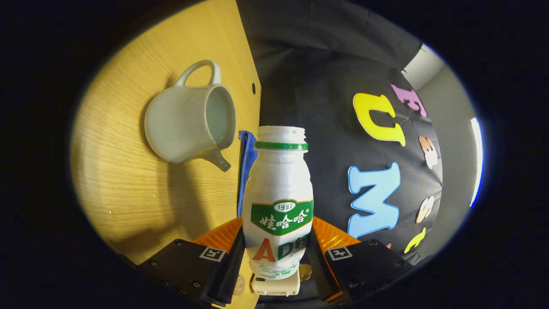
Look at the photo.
Query: Let me know the depth of the wall seen at (326, 64). In millimetres, please.
Result: It's 511 mm away.
Query: Length of the straight line joining pixel (380, 219) and the wall seen at (326, 64)? In millimetres, please.
Result: About 868 mm, straight-line.
Query: I want to know how far the bottle seen at (278, 193) is from the camera. In millimetres, please.
Result: Maybe 78 mm.
Query: i need the depth for pixel (380, 219)
In millimetres, please.
Result: The depth is 382 mm.
Query: Would pixel (331, 75) be farther from the viewpoint than pixel (385, 209)?
Result: Yes
